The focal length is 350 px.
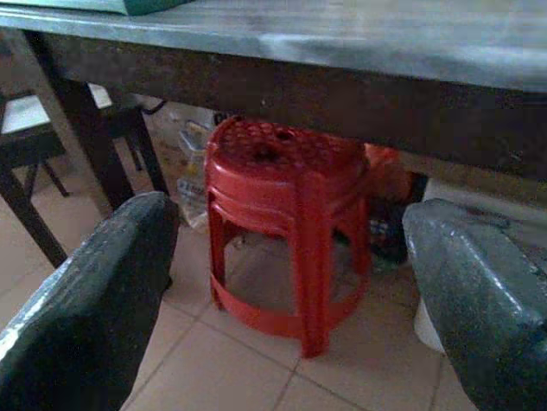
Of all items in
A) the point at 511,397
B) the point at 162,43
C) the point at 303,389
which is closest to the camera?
the point at 511,397

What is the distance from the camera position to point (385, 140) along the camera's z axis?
0.972 feet

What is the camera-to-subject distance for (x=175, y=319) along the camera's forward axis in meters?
0.91

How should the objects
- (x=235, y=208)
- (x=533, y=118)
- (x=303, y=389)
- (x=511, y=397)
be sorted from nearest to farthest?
(x=511, y=397)
(x=533, y=118)
(x=235, y=208)
(x=303, y=389)

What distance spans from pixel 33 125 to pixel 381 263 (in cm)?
96.8

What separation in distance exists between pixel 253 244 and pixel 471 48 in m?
0.92

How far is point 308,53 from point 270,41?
30 millimetres

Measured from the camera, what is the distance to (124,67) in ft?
1.36

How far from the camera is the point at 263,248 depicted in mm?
1059

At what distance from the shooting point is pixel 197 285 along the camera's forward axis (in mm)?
976

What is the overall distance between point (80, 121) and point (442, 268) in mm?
656

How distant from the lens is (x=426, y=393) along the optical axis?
72.8 centimetres

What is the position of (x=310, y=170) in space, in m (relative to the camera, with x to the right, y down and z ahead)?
(0.058, -0.054, 0.550)

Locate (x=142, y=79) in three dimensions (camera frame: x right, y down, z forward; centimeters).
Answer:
(-15.7, -15.1, 41.6)

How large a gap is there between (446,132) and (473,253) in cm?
22.1

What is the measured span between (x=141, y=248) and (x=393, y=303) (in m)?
0.91

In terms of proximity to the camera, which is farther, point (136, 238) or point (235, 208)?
point (235, 208)

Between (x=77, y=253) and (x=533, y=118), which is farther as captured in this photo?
(x=533, y=118)

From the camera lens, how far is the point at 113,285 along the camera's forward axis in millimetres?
64

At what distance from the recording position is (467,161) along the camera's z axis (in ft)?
0.89

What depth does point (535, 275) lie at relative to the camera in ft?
0.20

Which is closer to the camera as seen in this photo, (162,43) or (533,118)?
(533,118)

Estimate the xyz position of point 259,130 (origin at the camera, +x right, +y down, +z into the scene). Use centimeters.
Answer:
(-2.7, -14.4, 67.2)
